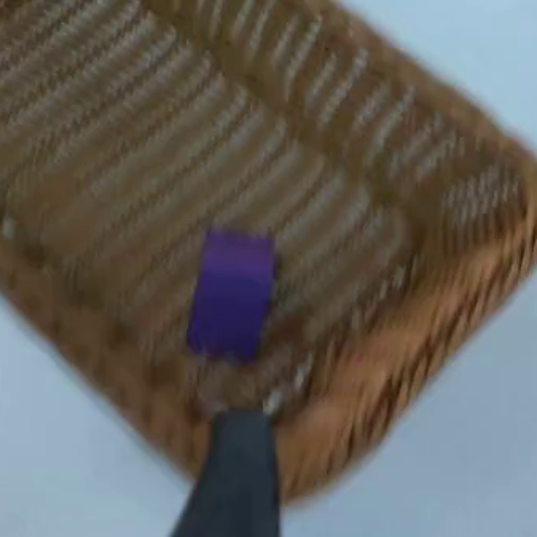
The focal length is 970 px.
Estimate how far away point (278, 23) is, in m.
0.52
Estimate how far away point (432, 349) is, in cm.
39.4
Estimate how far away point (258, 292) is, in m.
0.46
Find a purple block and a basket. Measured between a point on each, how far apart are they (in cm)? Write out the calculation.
Purple block: pixel (235, 290), depth ≈ 46.5 cm
Basket: pixel (152, 85), depth ≈ 55.8 cm
Gap in the image plane ≈ 11.9 cm
Depth gap = 55.8 - 46.5 = 9.3 cm
Distance = √(gap in the image plane² + depth gap²) = √(11.9² + 9.3²) = 15.1 cm
